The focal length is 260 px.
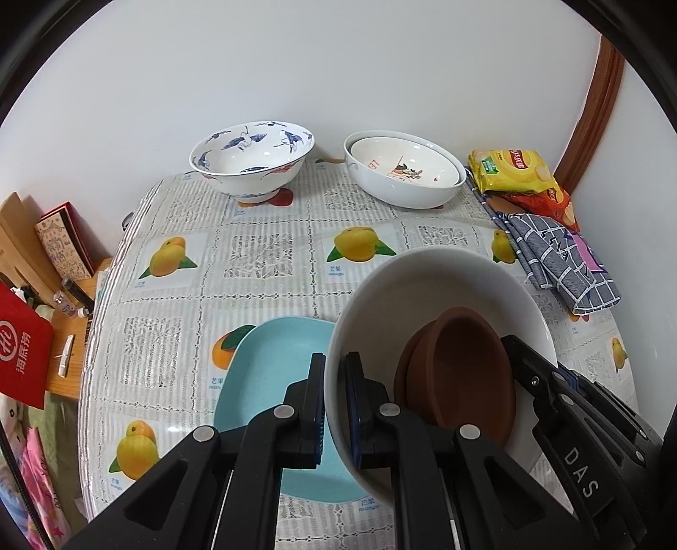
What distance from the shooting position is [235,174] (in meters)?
0.26

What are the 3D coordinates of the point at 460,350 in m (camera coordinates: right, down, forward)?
(0.065, 0.029, 0.122)

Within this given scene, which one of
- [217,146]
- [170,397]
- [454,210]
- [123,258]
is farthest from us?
[454,210]

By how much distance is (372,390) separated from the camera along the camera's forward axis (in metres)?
0.09

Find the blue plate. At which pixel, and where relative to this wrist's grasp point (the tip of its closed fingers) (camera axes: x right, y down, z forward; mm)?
[271,381], offset (-53, 39, 78)

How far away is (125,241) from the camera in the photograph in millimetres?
300

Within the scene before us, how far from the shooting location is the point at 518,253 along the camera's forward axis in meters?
0.33

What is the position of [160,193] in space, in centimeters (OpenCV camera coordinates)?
(-30.9, -18.0, 36.1)

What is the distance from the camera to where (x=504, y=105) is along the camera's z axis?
340 mm

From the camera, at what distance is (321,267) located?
291mm

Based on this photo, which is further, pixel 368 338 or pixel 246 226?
pixel 246 226

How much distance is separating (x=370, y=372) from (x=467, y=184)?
490mm

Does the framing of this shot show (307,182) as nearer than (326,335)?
No

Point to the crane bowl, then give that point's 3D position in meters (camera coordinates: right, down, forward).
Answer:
(253, 158), at (-0.134, -0.227, 0.375)

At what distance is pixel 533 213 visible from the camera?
40.4 centimetres

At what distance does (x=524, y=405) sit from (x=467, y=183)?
0.48m

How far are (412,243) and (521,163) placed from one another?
0.32 metres

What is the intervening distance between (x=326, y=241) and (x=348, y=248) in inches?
1.13

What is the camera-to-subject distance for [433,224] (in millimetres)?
344
